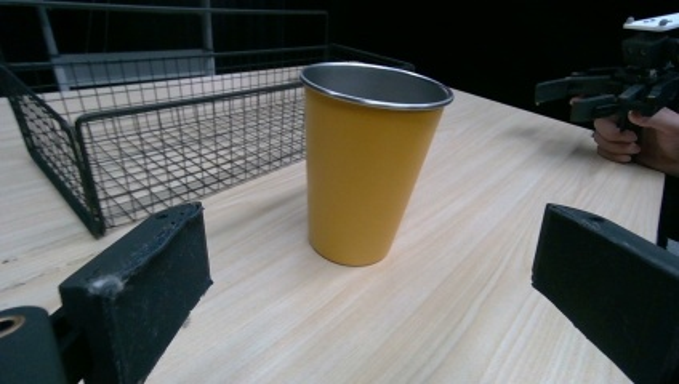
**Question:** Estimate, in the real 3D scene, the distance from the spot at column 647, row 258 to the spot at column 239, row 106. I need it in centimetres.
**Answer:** 46.0 centimetres

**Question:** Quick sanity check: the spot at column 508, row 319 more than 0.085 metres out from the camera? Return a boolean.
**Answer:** true

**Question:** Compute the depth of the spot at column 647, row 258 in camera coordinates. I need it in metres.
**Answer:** 0.064 metres

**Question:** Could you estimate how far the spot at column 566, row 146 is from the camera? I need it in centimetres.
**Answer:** 47.0 centimetres

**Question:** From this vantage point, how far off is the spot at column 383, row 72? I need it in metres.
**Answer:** 0.231 metres

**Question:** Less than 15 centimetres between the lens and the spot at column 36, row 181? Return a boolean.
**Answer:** false

